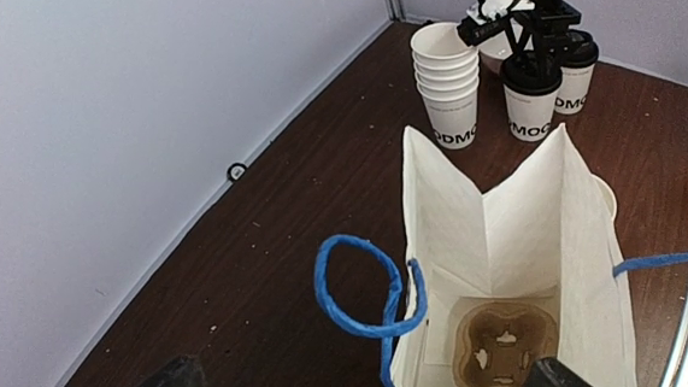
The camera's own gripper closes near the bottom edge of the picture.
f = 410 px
- Estimate how much forward motion is left before the fingertips draw even with the white paper bag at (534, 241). (Unit: mm)
- about 201 mm
- In the approach direction, what's the distance between the fingertips and the brown pulp cup carrier? (Unit: mm)
- about 238 mm
- How far to the side of the end effector does the white paper bag lie? (Unit: mm)
- 140 mm right
- How far must I translate sideways so my jaws align with the brown pulp cup carrier? (Unit: mm)
- 156 mm right
